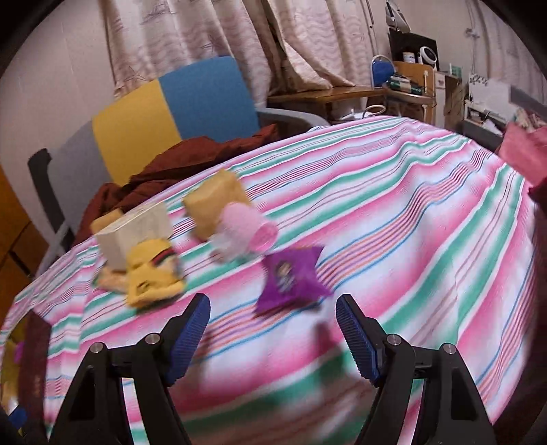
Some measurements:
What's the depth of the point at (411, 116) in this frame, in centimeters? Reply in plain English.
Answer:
From the viewpoint of this photo, the point at (411, 116) is 134.2 centimeters away.
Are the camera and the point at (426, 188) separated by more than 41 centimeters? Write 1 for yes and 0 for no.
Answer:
0
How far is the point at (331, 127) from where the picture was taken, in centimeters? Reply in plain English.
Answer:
From where the picture was taken, the point at (331, 127) is about 44.8 centimeters away.
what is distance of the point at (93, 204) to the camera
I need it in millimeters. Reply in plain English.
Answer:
Along the camera's viewing axis, the point at (93, 204) is 464 millimeters out.
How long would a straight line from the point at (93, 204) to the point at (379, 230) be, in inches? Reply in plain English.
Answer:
The real-world distance between the point at (93, 204) and the point at (379, 230) is approximately 28.2 inches.
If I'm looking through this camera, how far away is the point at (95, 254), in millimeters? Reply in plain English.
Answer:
From the lens, the point at (95, 254) is about 302 millimeters away.
